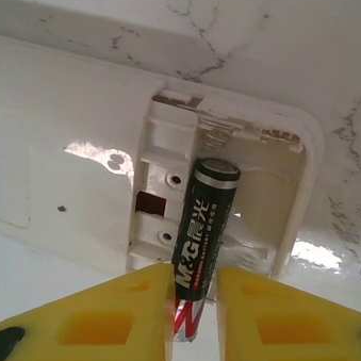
Q: How much should the hand move up or down, in its own frame, to line up with the battery at (206, 227), in m?
A: up 0.013
Q: Could you estimate how far the white remote control at (13, 153) is from the fingertips of the gripper, in m?
A: 0.051
Q: From where this photo was taken, how far away is the battery at (206, 227), in m?
A: 0.091
